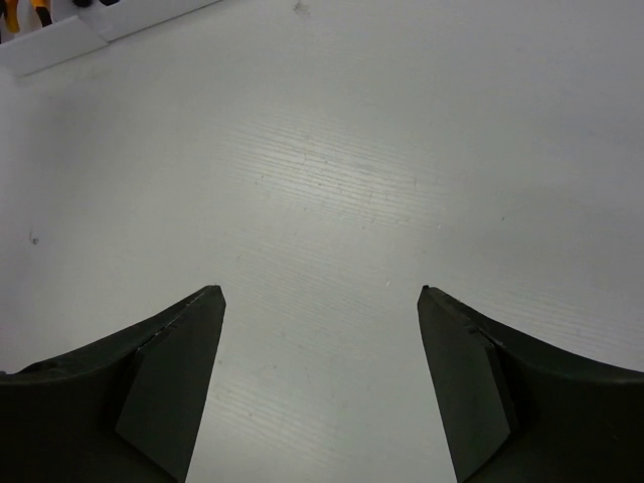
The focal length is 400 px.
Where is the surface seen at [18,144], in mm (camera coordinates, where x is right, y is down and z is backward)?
(-333, -106, -435)

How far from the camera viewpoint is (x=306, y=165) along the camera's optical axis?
34.1cm

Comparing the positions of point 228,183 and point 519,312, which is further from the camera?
point 228,183

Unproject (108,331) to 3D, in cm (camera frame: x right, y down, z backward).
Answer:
(-19.2, 8.4, -35.9)

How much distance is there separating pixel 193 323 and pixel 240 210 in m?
0.238

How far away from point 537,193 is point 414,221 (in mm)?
91

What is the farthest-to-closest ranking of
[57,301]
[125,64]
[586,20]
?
[125,64]
[57,301]
[586,20]

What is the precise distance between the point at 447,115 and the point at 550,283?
0.490 feet

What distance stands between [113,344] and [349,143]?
0.277m

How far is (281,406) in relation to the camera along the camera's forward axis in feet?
1.005

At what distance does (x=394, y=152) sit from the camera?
32.3 centimetres

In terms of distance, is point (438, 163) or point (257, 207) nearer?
point (438, 163)

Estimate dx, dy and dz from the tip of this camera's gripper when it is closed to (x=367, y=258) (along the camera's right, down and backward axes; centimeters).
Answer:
(3.9, -0.7, -16.3)

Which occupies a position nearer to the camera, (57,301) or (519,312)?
(519,312)

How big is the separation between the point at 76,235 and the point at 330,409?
29.6 centimetres

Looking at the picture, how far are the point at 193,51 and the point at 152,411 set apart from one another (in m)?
0.393

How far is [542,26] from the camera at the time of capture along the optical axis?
1.021 ft

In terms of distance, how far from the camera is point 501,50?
31.6cm

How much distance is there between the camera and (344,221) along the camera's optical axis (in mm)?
322

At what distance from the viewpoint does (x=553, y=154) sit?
29.1 centimetres

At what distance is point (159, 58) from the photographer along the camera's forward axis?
407mm

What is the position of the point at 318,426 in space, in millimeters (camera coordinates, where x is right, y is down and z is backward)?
(0, 140, -296)

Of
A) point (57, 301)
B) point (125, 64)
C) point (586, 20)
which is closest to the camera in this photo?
point (586, 20)

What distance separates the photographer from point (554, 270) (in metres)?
0.276

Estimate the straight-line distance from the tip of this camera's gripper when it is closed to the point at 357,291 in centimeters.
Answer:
16.4

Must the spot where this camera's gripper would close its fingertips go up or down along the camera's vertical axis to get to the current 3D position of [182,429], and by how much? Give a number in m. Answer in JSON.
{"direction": "down", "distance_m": 0.031}

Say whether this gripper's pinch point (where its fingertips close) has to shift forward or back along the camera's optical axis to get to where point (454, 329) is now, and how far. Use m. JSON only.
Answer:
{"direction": "back", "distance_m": 0.041}
